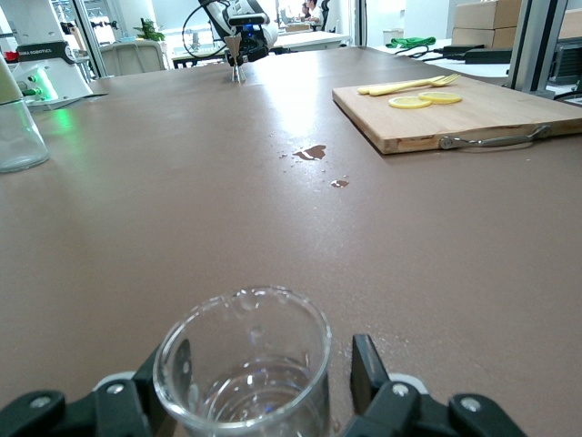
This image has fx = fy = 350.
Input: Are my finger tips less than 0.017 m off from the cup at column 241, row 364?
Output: no
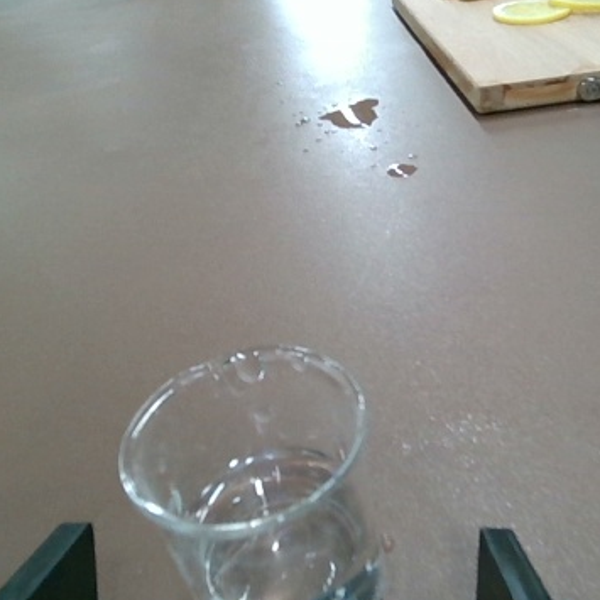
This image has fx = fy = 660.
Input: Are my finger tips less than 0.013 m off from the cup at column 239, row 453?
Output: no
